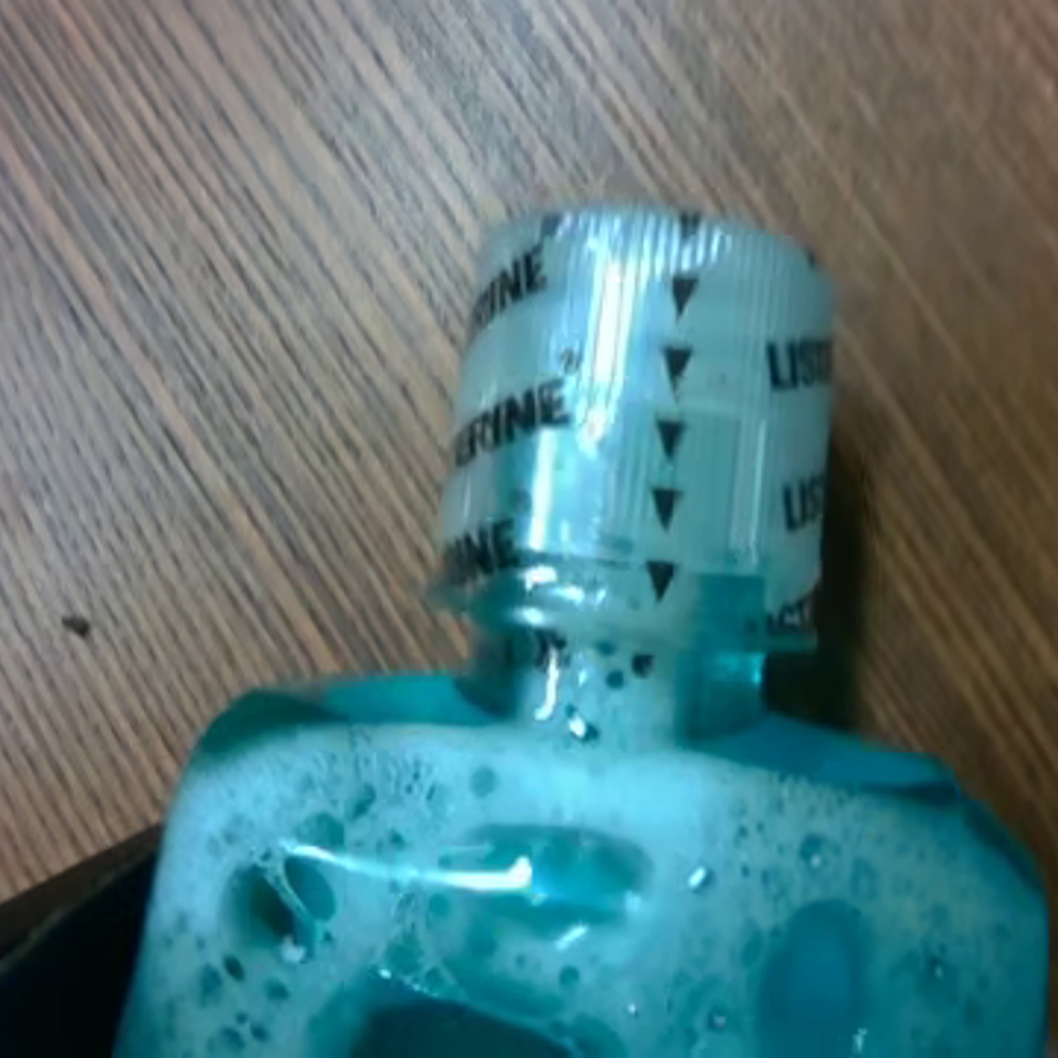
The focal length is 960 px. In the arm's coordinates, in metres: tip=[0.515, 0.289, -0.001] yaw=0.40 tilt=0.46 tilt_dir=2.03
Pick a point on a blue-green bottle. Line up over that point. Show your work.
Blue-green bottle: pixel (586, 880)
Where the gripper would land: (661, 876)
Offset right in the image ≈ -0.003 m
Offset up in the image ≈ 0.010 m
Image right, in the arm's axes = (cos(yaw), sin(yaw)) = (cos(0.40), sin(0.40)) = (0.921, 0.389)
Image up, in the arm's axes = (-sin(yaw), cos(yaw)) = (-0.389, 0.921)
Move = offset right * image right + offset up * image up = -0.003 * (0.921, 0.389) + 0.010 * (-0.389, 0.921) = (-0.007, 0.008) m
New position = tip + move = (0.515, 0.289) + (-0.007, 0.008) = (0.508, 0.297) m
Length of the move = sqrt((-0.007)^2 + 0.008^2) = 0.011 m
Lined up before the move (within 0.02 m)? 0.011 < 0.02, so yes
